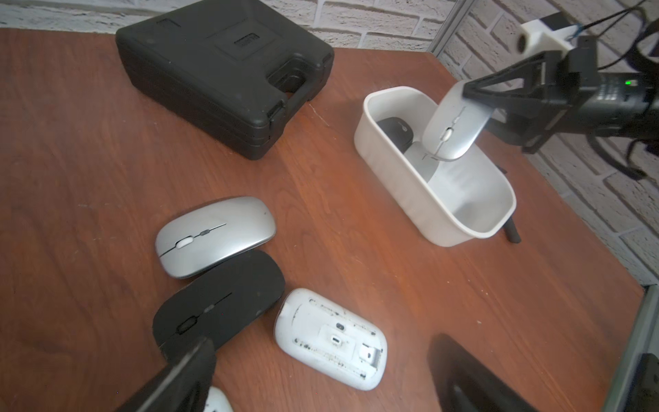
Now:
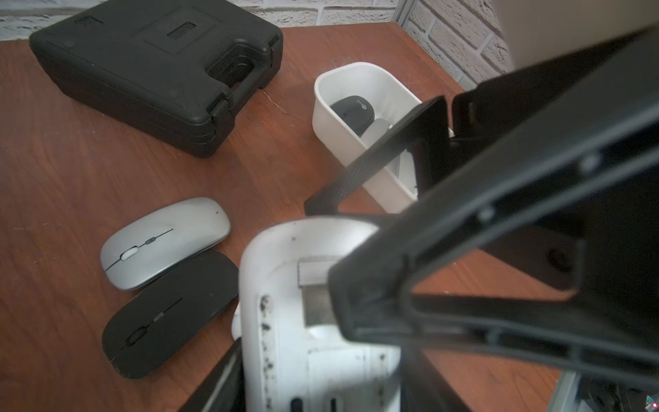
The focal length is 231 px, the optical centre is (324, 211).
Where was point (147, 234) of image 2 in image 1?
[202, 226]
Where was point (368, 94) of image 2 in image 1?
[409, 118]
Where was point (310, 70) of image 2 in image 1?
[353, 89]
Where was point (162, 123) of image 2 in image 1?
[222, 122]
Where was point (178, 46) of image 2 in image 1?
[244, 54]
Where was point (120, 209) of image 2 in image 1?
[175, 198]
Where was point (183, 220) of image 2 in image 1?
[235, 217]
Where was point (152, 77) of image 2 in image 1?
[220, 79]
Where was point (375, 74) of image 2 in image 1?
[418, 99]
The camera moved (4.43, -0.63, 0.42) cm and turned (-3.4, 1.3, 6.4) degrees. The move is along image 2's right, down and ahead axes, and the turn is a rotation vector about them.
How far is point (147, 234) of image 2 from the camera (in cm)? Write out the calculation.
Same point in image 1: (202, 226)
Lens distortion: small
With the camera's turn undone = (202, 226) rotated by (3.4, -1.3, -6.4) degrees = (197, 226)
Shift in x = 197 - 147 = 50 px
Pixels from centre = 197 - 324 = -127 px
Depth = (focal length * move right - pixels from centre * move ahead) / shift = (231 * 4.43 - (-127) * 0.42) / 50 = (1023.33 - (-53.34)) / 50 = 1076.67 / 50 = 21.5 cm
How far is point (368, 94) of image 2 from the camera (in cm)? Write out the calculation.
Same point in image 1: (409, 118)
Lens distortion: small, but non-square pixels can throw off triangulation
Estimated depth ≈ 40.5 cm
